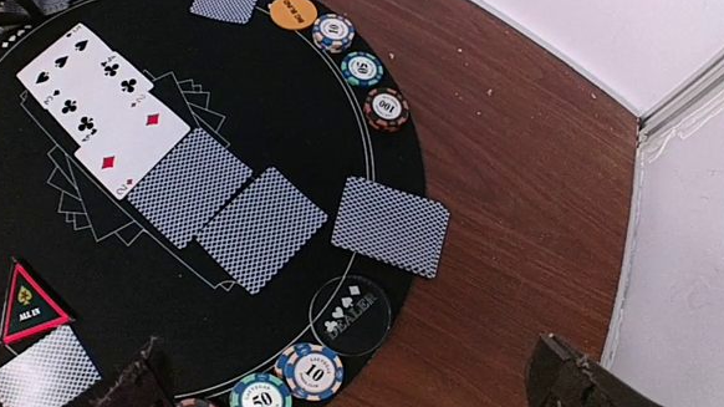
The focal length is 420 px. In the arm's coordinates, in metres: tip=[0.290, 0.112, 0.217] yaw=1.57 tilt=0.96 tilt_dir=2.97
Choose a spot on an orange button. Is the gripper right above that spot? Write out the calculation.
Orange button: pixel (291, 11)
Where the gripper would land: (286, 368)
Offset right in the image ≈ -0.015 m
Offset up in the image ≈ 0.326 m
Image right, in the arm's axes = (cos(yaw), sin(yaw)) = (cos(1.57), sin(1.57)) = (0.001, 1.000)
Image up, in the arm's axes = (-sin(yaw), cos(yaw)) = (-1.000, 0.001)
Move = offset right × image right + offset up × image up = -0.015 × (0.001, 1.000) + 0.326 × (-1.000, 0.001) = (-0.326, -0.015) m
New position = tip + move = (0.290, 0.112) + (-0.326, -0.015) = (-0.036, 0.097) m
Length of the move = √((-0.326)² + (-0.015)²) = 0.326 m
Lined up (within 0.02 m)? 0.326 ≥ 0.02, so no
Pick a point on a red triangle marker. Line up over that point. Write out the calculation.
Red triangle marker: pixel (26, 308)
Where the gripper would land: (286, 368)
Offset right in the image ≈ -0.197 m
Offset up in the image ≈ 0.015 m
Image right, in the arm's axes = (cos(yaw), sin(yaw)) = (cos(1.57), sin(1.57)) = (0.001, 1.000)
Image up, in the arm's axes = (-sin(yaw), cos(yaw)) = (-1.000, 0.001)
Move = offset right × image right + offset up × image up = -0.197 × (0.001, 1.000) + 0.015 × (-1.000, 0.001) = (-0.015, -0.197) m
New position = tip + move = (0.290, 0.112) + (-0.015, -0.197) = (0.275, -0.085) m
Length of the move = √((-0.015)² + (-0.197)²) = 0.198 m
Lined up before the move (within 0.02 m)? 0.198 ≥ 0.02, so no
